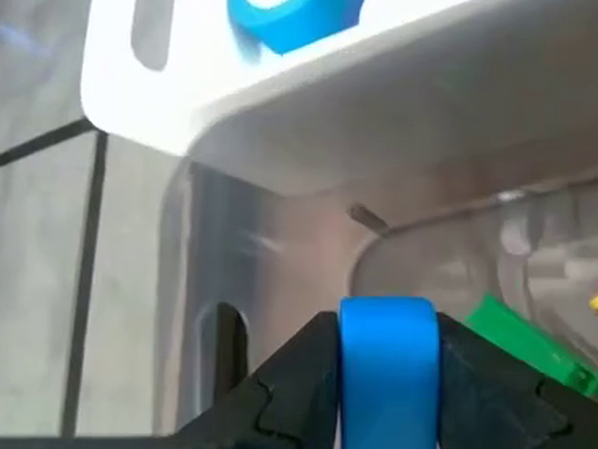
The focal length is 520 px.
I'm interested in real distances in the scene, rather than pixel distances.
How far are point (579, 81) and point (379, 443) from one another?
0.098 meters

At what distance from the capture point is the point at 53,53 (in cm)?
219.0

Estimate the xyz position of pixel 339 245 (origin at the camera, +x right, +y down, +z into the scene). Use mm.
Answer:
(16, 8, 194)

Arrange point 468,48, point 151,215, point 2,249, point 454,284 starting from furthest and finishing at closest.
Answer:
point 2,249, point 151,215, point 454,284, point 468,48

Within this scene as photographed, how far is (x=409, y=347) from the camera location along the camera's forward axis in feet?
0.285

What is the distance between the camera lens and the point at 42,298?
5.823 feet

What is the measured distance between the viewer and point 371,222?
7.43 inches

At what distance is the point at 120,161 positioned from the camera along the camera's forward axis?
1725 millimetres

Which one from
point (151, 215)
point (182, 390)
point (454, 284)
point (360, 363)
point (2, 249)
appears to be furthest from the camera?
point (2, 249)

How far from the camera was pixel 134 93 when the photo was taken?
17.7cm

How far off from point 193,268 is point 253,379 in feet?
0.461

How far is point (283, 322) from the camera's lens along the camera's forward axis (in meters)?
0.199

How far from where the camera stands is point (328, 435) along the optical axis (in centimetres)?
8.2

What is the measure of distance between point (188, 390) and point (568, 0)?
6.69 inches

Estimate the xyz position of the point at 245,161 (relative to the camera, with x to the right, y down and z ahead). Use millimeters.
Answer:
(-18, -21, 177)

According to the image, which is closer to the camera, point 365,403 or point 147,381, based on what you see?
point 365,403

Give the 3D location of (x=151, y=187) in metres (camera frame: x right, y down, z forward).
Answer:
(-0.440, -0.111, 1.598)

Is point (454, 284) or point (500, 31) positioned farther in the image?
point (454, 284)

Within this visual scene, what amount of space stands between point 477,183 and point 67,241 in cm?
181.3

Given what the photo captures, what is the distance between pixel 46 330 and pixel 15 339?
178mm

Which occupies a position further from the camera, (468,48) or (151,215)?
(151,215)

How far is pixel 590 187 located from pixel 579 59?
5.0 centimetres

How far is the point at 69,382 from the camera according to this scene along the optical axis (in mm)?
1574
